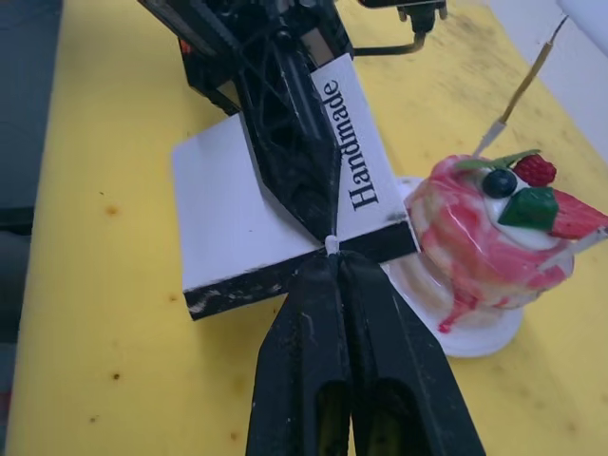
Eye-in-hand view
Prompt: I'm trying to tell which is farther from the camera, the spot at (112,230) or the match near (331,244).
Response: the spot at (112,230)

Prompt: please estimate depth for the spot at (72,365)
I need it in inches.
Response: 5.9 inches

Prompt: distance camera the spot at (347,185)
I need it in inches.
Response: 4.7 inches

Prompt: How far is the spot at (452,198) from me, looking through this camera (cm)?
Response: 18.0 centimetres

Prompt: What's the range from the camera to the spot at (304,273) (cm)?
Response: 8.7 centimetres

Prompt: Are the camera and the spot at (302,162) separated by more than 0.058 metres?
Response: yes

